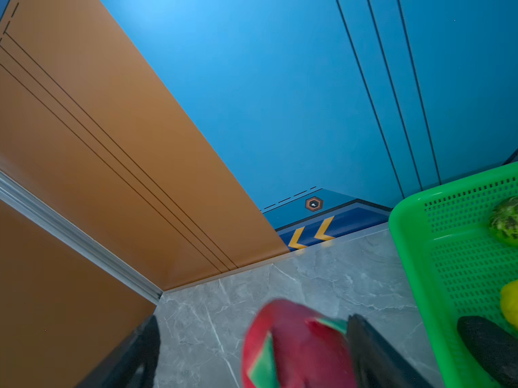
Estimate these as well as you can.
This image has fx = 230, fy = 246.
<question>Find the gripper displacement, left-right and up-down in the camera view, that aligns it with the dark avocado.</question>
<answer>29.7 centimeters right, then 19.2 centimeters down</answer>
<question>distance camera the dark avocado</question>
<answer>27.0 centimeters</answer>
